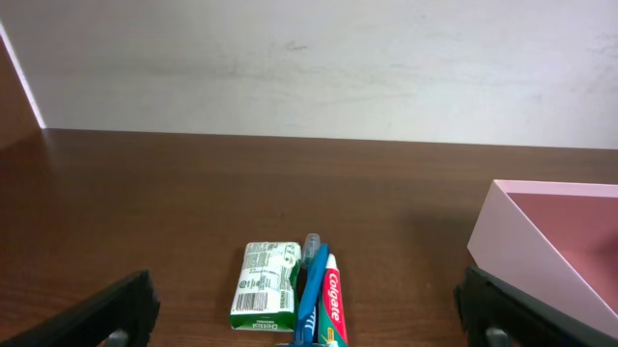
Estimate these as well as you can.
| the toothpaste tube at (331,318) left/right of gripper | Right. |
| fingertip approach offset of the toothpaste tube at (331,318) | 10.7 centimetres. |
